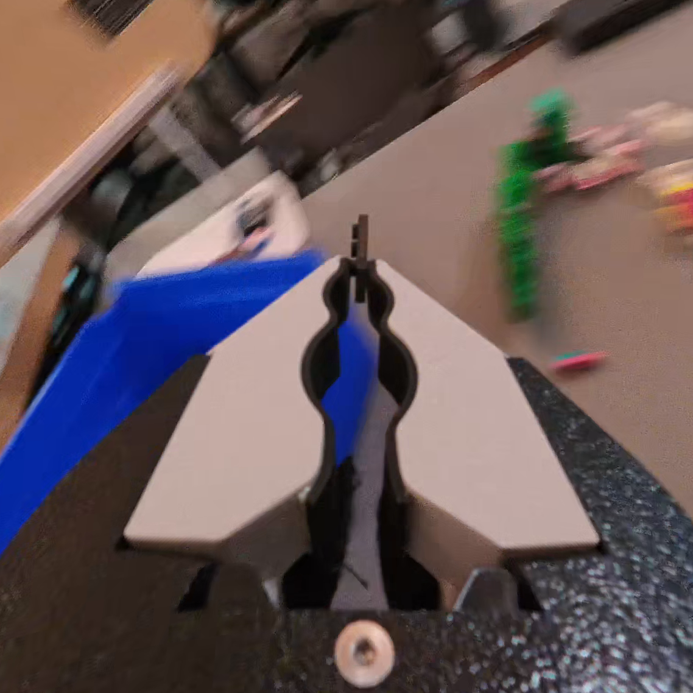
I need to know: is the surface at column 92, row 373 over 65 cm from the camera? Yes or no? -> no
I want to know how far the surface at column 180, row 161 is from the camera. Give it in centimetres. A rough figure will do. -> 239 cm
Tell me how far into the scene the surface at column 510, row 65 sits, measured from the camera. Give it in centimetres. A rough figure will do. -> 45 cm
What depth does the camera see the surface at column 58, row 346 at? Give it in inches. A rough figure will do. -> 24 in
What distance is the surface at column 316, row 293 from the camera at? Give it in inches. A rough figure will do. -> 5 in
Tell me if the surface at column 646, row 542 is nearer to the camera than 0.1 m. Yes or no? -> yes
